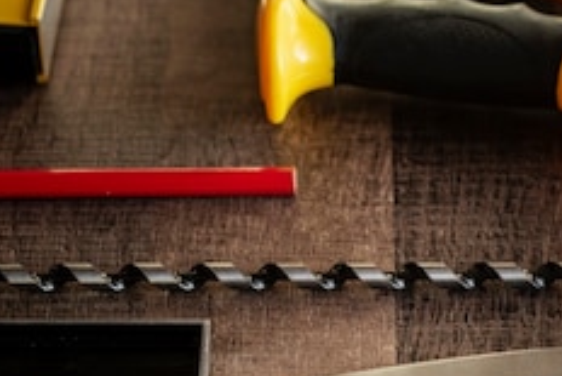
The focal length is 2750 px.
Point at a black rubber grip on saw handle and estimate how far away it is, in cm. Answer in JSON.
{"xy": [439, 40], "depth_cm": 81.1}
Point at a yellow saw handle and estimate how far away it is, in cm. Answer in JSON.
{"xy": [451, 23], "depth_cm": 81.2}
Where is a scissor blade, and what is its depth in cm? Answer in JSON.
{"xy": [555, 365], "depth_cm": 74.4}
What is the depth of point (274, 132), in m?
0.824
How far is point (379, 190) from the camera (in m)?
0.806
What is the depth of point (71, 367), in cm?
74.4
